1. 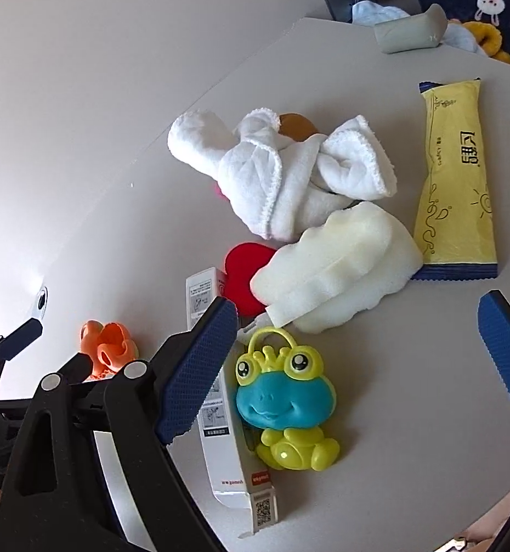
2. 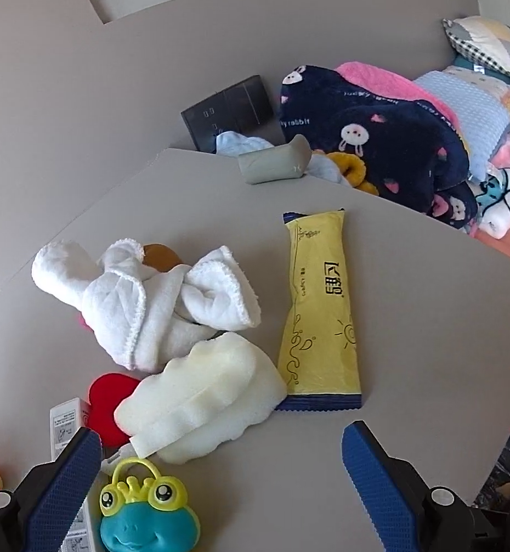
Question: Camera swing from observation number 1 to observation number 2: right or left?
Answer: right

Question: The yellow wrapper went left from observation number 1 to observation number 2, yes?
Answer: yes

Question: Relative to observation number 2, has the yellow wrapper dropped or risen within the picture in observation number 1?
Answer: risen

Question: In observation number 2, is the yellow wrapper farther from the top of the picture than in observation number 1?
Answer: yes

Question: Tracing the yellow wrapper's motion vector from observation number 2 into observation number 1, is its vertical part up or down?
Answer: up

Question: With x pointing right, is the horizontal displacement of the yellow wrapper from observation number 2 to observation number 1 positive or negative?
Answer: positive

